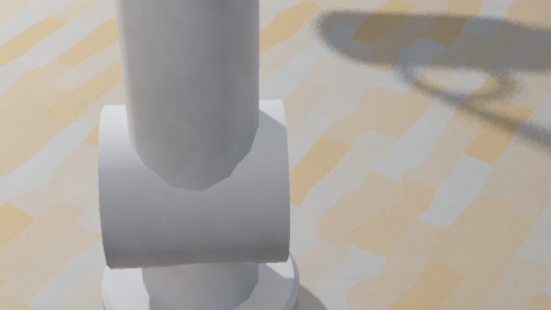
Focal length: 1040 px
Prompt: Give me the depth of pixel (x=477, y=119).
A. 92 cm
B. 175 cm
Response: A

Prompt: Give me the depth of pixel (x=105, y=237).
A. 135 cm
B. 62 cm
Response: B

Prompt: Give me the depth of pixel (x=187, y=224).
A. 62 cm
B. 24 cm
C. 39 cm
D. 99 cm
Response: A

